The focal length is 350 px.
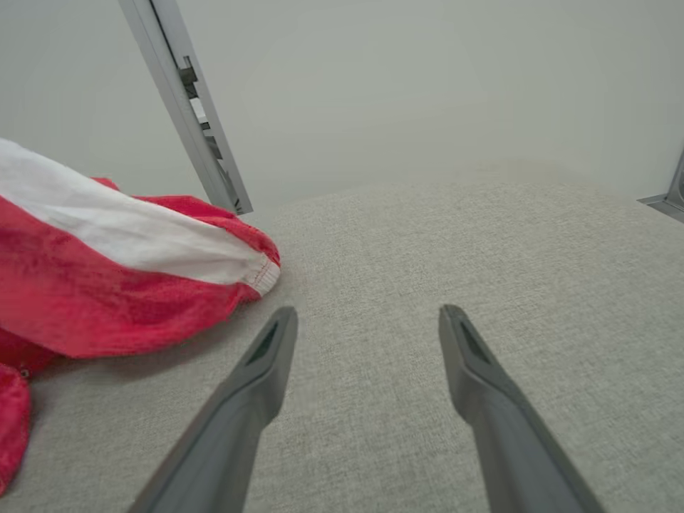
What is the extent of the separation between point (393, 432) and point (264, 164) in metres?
0.589

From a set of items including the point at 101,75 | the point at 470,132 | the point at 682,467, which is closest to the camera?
the point at 682,467

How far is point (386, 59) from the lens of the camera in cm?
59.7

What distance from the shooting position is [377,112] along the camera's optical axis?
63.7 centimetres

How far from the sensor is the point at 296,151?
2.147 feet

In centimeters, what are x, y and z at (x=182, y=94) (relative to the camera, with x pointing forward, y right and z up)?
(58.7, -25.1, 25.5)

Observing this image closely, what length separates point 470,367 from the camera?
80mm

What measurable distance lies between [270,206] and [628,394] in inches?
24.93

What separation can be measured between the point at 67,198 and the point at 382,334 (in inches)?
6.48

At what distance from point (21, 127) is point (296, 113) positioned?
16.51 inches

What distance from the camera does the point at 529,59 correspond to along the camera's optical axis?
617 millimetres

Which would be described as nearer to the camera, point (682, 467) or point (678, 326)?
point (682, 467)

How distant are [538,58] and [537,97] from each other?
67 mm

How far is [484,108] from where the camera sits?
2.148 ft

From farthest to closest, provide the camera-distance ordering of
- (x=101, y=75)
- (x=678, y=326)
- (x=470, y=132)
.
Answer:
(x=470, y=132) > (x=101, y=75) > (x=678, y=326)

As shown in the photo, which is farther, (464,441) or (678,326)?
(678,326)

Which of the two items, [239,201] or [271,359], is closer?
[271,359]

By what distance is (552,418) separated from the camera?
142 millimetres

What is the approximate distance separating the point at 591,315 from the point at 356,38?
1.825 feet

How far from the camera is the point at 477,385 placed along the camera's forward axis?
0.076 metres

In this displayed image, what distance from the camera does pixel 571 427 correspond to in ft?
0.451

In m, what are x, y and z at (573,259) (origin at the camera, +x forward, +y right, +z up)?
(0.229, 0.157, -0.002)

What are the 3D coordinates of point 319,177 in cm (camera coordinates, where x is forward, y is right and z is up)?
(68.2, -4.2, 14.8)
